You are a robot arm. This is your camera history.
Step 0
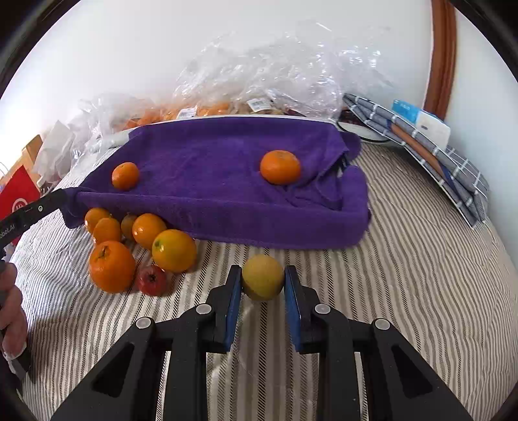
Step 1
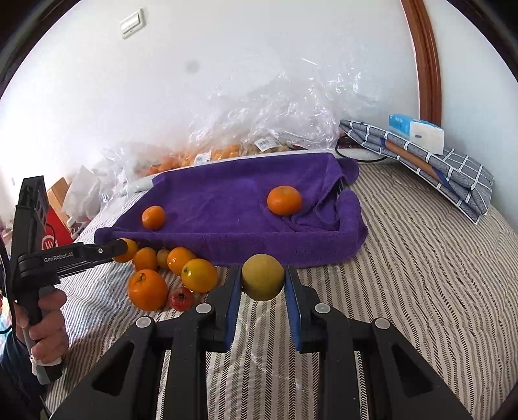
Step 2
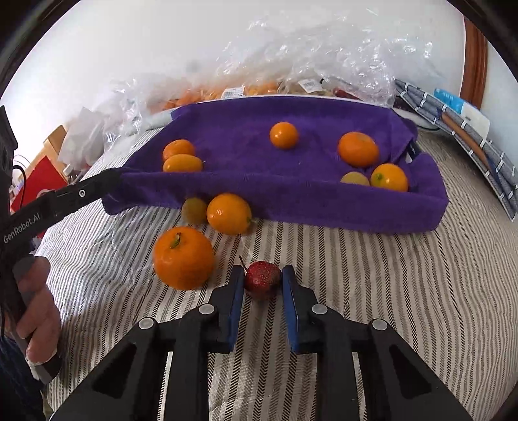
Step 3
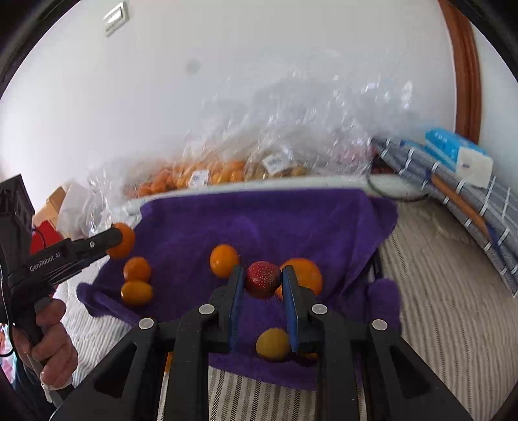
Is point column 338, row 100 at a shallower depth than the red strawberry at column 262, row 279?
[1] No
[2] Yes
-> 1
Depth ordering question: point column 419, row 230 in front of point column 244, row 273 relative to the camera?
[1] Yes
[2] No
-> 2
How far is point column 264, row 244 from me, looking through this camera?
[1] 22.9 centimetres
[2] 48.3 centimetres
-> 1
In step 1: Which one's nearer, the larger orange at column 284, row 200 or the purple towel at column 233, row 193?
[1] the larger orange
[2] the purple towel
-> 1
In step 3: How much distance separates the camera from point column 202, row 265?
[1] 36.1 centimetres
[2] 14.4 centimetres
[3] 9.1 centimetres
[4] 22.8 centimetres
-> 4
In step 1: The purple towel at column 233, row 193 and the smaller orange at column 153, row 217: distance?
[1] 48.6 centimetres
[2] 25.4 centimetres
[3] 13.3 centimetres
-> 3
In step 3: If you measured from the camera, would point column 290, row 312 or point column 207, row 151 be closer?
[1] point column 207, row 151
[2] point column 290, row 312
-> 2
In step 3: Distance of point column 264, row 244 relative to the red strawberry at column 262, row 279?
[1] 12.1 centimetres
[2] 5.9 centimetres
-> 1
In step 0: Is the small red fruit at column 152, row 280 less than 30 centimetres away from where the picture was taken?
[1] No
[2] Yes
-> 2
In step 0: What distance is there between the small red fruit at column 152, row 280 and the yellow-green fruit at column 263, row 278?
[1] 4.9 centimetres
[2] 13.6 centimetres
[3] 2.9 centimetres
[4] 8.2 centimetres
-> 4
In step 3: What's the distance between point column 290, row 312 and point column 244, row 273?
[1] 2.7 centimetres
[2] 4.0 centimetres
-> 2
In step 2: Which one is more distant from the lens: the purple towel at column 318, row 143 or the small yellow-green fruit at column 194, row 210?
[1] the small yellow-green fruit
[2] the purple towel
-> 2
